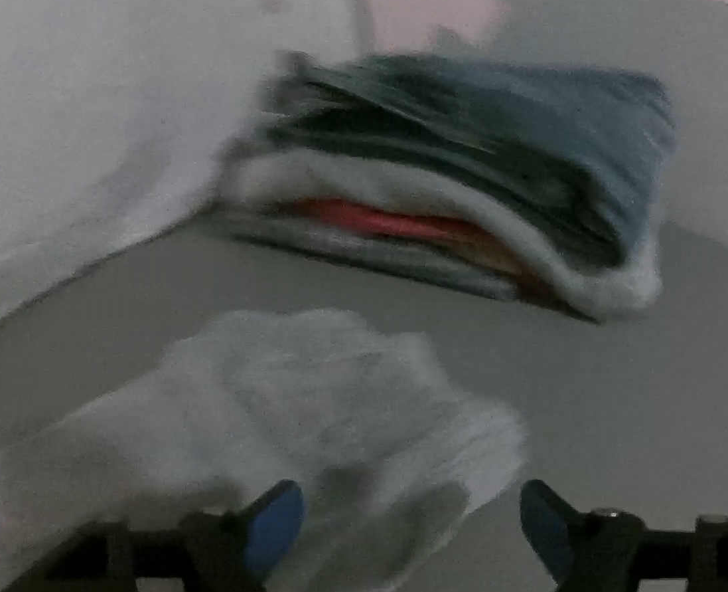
1. delta depth the spot at pixel (143,367) vs the spot at pixel (713,536)?
27.1 centimeters
2. Find the depth of the spot at pixel (452,25).
50.4 centimeters
3. How long would a straight line from the spot at pixel (713,536) to the spot at pixel (633,123) be?
35.9 centimeters
4. What's the distance between the spot at pixel (610,296) and the spot at pixel (617,311)?
1.5 centimeters
5. What's the depth to the spot at pixel (617,311)?
32.3 centimeters
6. How far would I have to move to get from the spot at pixel (452,25) to the spot at pixel (707,40) in a straight line?
27.9 centimeters
